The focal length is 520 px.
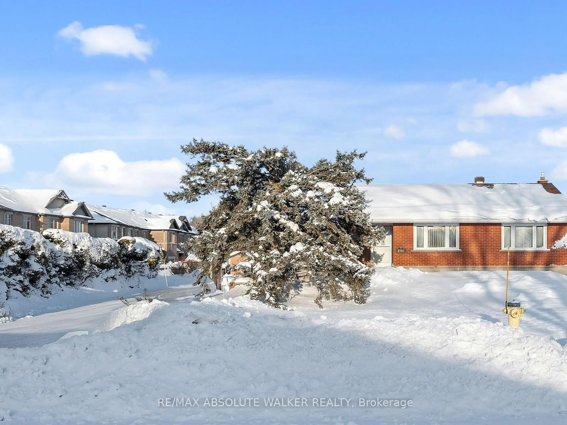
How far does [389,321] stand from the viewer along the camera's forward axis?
11.3 meters

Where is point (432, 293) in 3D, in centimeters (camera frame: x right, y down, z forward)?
(503, 272, 1756)

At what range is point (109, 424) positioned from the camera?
691cm

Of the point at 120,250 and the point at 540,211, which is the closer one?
the point at 540,211

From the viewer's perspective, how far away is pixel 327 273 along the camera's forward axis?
16198 millimetres

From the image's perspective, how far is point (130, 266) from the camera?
1392 inches

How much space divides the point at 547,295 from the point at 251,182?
10266 mm

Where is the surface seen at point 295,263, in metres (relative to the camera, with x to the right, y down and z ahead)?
(0.38, 1.54, 15.83)

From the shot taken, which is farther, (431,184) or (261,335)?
(431,184)

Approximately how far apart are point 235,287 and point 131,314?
6603mm

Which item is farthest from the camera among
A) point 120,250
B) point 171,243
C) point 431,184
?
point 171,243

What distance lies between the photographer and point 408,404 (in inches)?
303

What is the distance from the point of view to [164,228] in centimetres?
6825

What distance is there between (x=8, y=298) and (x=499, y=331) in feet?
65.4

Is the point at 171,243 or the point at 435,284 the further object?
the point at 171,243

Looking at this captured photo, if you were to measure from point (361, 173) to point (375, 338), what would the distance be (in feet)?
30.3

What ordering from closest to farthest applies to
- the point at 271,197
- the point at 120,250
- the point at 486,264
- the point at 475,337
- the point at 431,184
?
the point at 475,337 < the point at 271,197 < the point at 486,264 < the point at 431,184 < the point at 120,250

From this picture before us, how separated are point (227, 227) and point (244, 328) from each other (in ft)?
24.8

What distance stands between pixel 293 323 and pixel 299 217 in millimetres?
6403

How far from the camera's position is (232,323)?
10.5 metres

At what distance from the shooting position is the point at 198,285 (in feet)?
100

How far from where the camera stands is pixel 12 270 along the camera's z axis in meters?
22.8

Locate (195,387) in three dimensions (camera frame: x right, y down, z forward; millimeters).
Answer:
(-1375, 2732, 8138)
